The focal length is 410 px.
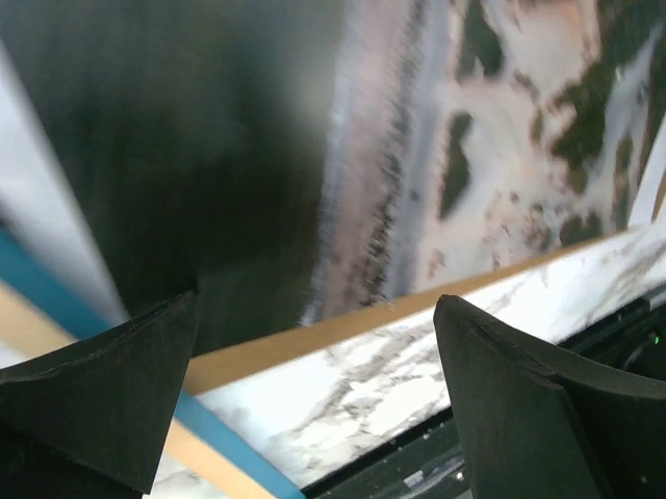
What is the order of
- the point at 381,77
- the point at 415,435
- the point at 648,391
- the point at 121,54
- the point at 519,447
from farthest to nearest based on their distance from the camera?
1. the point at 415,435
2. the point at 381,77
3. the point at 121,54
4. the point at 519,447
5. the point at 648,391

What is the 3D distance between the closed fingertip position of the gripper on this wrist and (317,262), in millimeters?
29

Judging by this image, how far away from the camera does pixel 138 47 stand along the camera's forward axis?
0.373 ft

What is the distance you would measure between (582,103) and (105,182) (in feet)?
0.64

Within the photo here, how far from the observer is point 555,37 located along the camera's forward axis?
0.16 metres

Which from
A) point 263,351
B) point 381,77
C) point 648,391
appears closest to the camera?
point 648,391

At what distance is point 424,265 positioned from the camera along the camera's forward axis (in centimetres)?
19.7

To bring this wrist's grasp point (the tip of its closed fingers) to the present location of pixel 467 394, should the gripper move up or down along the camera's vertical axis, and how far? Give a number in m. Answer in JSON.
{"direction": "down", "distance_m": 0.021}

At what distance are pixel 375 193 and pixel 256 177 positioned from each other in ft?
0.16

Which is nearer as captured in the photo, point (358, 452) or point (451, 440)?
point (358, 452)

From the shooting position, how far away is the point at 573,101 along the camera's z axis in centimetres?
17.8

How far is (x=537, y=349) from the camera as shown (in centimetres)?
9.1

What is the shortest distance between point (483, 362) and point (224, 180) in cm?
10.0

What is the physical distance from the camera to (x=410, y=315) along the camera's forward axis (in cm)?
21.3

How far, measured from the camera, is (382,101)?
0.15 m

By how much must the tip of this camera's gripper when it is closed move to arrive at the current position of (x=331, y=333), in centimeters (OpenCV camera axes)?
(0.4, 2.0, 4.9)

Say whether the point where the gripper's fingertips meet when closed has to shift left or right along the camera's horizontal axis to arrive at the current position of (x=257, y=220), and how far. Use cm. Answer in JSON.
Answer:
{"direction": "left", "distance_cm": 2.3}

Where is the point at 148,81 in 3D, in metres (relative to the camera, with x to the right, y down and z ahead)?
(-0.055, -0.051, 0.119)

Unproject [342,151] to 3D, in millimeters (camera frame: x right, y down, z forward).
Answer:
(3, -38, 151)

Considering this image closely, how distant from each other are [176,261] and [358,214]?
0.07 metres

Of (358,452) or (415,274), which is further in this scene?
(358,452)

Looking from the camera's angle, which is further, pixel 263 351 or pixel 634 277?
pixel 634 277

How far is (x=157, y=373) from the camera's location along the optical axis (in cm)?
11.3

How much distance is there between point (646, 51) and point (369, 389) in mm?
216

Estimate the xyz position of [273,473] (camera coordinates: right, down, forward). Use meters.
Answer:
(-0.037, 0.129, 0.239)

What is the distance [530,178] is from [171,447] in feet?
0.67

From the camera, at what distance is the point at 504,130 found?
17.2 centimetres
